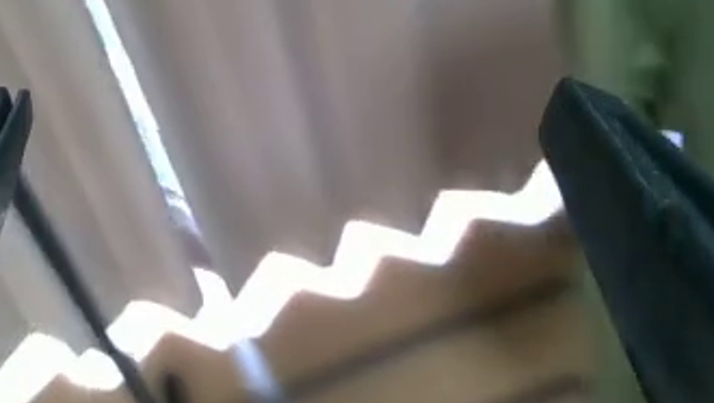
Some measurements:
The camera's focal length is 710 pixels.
In this picture, how far from the camera is the spot at (448,102) (centimetres)?

99.6

please estimate depth for the spot at (379,217)
I need it in centimetres.

112.4

Let me check the distance from the spot at (533,250) to the spot at (113,113). I need it in centimetres.

75.0

Would you say the spot at (215,256) lies more than 50 centimeters from where the camera is? Answer yes or no.

Yes

